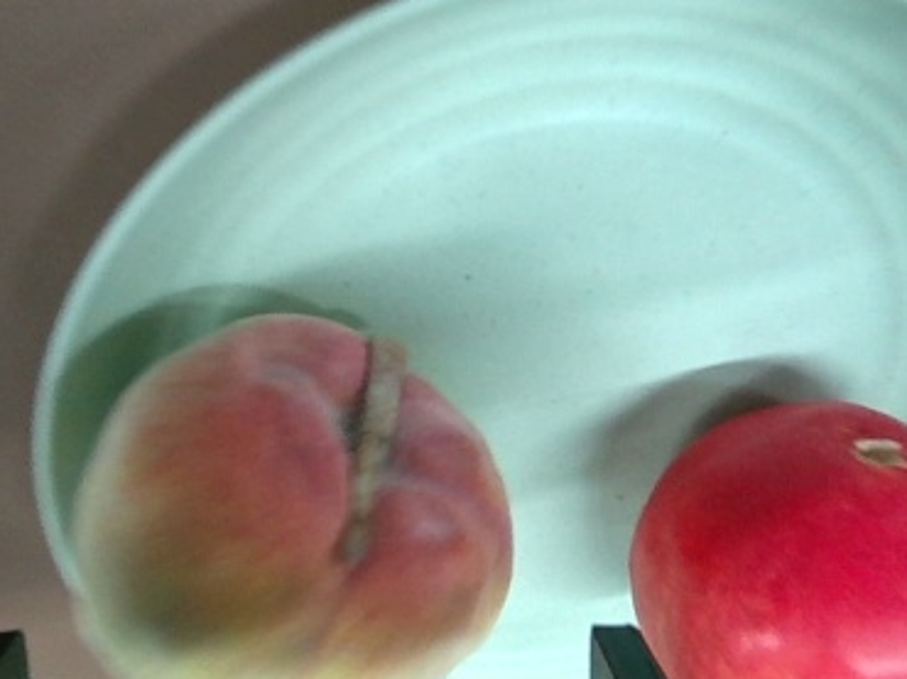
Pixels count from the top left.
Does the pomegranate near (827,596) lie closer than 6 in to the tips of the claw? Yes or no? yes
